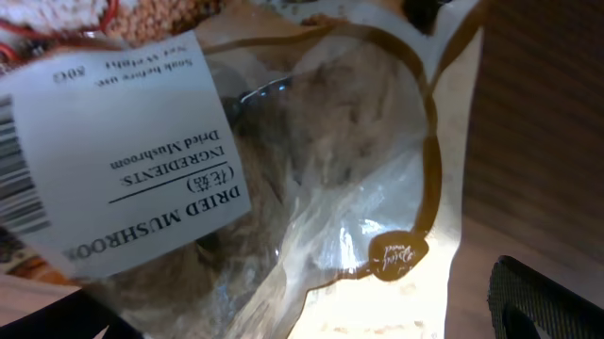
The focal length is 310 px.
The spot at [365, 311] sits 12.7 cm from the camera.
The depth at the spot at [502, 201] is 11.7 cm.
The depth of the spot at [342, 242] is 11.3 cm.
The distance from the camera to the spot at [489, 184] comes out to 11.4 cm.
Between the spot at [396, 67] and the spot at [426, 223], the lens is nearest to the spot at [396, 67].
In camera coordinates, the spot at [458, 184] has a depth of 11.4 cm.
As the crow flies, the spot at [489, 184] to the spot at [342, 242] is 6.0 cm.
